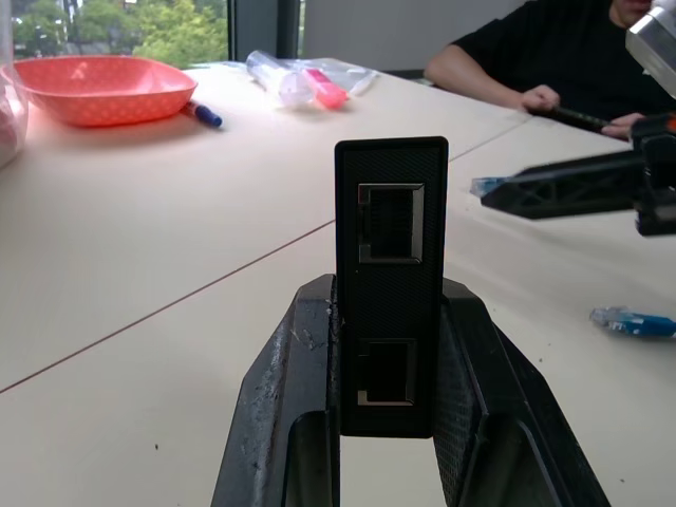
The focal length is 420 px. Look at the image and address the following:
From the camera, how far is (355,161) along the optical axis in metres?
0.075

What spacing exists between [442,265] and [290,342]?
0.099ft

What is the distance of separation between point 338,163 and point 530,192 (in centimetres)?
17.5

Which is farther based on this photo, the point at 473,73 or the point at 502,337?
the point at 473,73

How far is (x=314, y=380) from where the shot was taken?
62mm

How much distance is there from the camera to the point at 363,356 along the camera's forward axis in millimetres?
78

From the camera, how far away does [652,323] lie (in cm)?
20.4

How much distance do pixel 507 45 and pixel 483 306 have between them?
98.5 cm

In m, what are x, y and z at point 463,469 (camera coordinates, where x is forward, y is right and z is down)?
(0.063, 0.019, 0.033)

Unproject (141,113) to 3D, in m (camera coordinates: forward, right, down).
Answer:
(0.372, -0.177, -0.127)

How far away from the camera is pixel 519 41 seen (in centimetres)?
88.1

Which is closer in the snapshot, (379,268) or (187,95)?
(379,268)

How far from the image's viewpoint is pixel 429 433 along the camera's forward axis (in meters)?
0.077

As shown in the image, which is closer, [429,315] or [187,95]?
[429,315]

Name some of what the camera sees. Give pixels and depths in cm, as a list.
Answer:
- person (548, 63): 84.3 cm

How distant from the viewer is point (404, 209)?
75 millimetres

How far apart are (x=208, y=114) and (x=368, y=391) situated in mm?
381

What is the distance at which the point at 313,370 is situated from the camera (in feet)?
0.207
